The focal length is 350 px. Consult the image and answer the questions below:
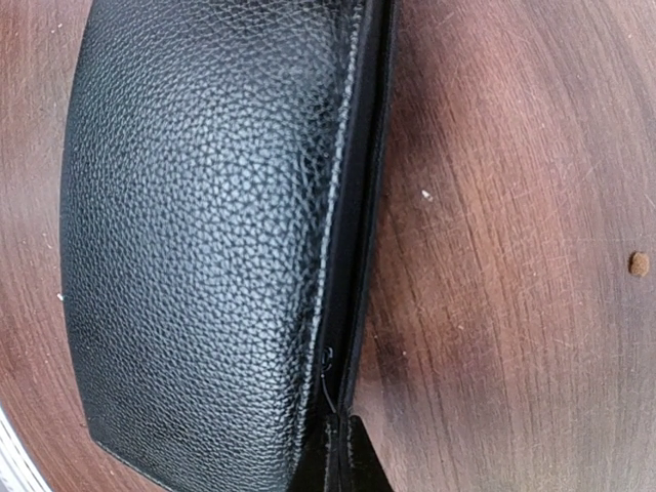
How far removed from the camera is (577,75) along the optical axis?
85 millimetres

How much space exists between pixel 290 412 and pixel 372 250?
0.051m

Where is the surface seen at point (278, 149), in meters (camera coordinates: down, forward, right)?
(-0.020, 0.070, -0.011)

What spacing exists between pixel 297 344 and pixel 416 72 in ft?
0.273

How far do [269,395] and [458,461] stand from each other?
86 mm

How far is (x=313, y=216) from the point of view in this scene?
7.1cm

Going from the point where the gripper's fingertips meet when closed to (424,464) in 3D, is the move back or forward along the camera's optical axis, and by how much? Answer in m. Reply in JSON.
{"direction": "forward", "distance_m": 0.019}

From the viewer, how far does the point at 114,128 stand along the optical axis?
7.8cm

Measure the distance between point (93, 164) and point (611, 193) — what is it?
6.34 inches

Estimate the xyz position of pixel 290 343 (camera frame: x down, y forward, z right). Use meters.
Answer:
(0.022, 0.075, -0.009)

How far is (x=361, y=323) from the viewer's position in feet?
0.339

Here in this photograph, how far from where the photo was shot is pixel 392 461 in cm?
11.3

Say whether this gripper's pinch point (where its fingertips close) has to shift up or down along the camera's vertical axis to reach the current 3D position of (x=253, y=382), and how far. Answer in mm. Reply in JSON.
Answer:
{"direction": "up", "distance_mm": 21}

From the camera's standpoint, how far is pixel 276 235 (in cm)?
7.2

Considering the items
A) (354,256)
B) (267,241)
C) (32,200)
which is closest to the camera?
(267,241)

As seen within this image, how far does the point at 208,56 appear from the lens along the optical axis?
0.231 ft

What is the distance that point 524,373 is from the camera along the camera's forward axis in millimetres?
102

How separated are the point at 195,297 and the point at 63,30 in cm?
15.3

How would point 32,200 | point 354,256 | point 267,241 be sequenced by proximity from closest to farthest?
point 267,241, point 354,256, point 32,200

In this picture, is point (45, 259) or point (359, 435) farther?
point (45, 259)

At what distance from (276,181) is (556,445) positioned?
5.58 inches

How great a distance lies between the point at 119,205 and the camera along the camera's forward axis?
0.263 feet

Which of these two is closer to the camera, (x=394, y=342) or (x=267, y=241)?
(x=267, y=241)

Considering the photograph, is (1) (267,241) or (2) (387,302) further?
(2) (387,302)

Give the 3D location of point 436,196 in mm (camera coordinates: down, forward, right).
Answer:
(-14, 98, 30)

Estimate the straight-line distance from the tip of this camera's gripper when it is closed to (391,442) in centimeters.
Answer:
3.3

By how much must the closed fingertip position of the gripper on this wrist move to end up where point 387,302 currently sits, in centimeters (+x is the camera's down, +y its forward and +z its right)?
(-3.6, 1.3, 1.5)
